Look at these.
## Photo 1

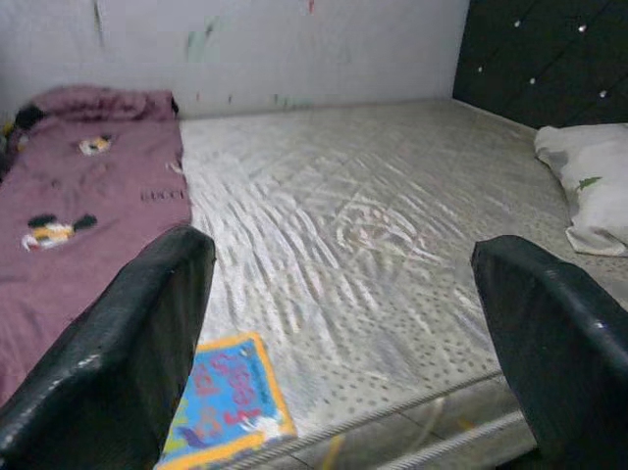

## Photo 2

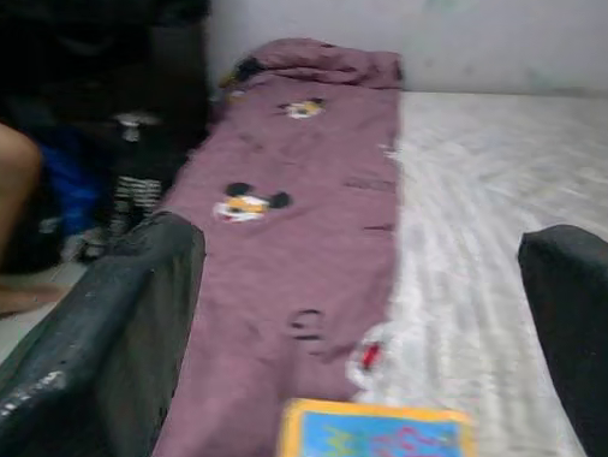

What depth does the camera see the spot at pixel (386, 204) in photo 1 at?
Looks like 0.950 meters.
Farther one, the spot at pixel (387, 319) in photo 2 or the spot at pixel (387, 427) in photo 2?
The farther one is the spot at pixel (387, 319) in photo 2.
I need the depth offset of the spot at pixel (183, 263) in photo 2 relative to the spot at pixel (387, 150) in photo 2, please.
Depth difference is -0.936 meters.
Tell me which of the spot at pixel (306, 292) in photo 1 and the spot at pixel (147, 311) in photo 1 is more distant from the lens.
The spot at pixel (306, 292) in photo 1, it's more distant.
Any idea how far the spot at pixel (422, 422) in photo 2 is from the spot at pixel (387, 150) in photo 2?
Approximately 0.643 meters.
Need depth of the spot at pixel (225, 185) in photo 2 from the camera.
That's 0.930 meters.
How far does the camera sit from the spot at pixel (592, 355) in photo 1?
The depth is 0.062 meters.
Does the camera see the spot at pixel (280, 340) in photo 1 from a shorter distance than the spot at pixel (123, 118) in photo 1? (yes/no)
Yes.
